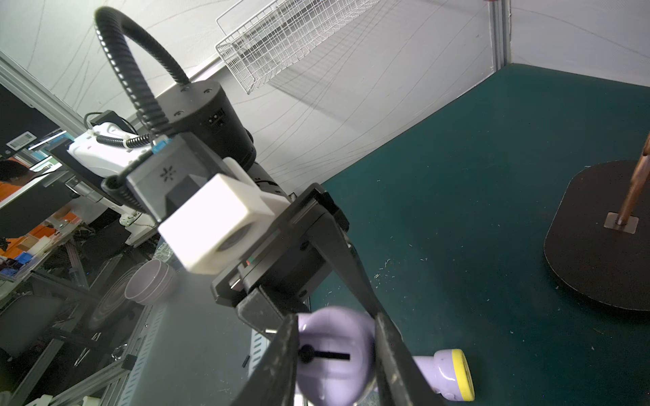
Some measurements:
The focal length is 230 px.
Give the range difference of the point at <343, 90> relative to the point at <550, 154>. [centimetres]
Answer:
18.5
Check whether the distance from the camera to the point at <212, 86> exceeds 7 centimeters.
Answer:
Yes
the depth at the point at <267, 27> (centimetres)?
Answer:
47.6
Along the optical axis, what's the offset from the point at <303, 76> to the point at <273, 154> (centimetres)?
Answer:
9.1
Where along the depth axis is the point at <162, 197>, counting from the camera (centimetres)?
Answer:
8.9
